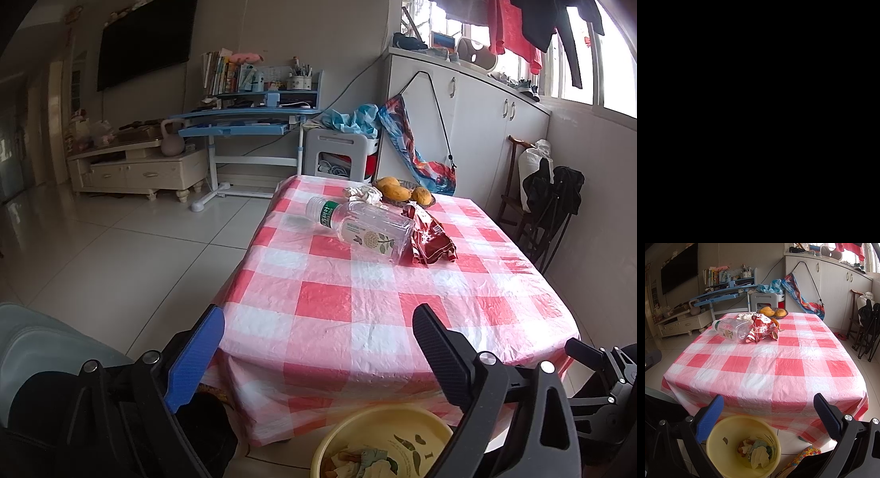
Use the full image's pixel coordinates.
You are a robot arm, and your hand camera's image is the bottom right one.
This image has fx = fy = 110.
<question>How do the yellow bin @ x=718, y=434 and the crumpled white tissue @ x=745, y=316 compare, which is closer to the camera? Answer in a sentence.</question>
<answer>From the camera's viewpoint, the closer of the yellow bin @ x=718, y=434 and the crumpled white tissue @ x=745, y=316 is the yellow bin.</answer>
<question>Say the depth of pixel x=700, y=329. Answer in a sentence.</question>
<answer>The camera is separated from pixel x=700, y=329 by 144.9 cm.</answer>
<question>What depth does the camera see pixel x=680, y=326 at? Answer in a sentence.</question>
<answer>The distance between the lens and pixel x=680, y=326 is 145.6 cm.</answer>
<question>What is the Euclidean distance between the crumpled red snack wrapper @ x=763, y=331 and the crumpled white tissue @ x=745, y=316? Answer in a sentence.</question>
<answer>The real-world distance between the crumpled red snack wrapper @ x=763, y=331 and the crumpled white tissue @ x=745, y=316 is approximately 13.5 cm.</answer>
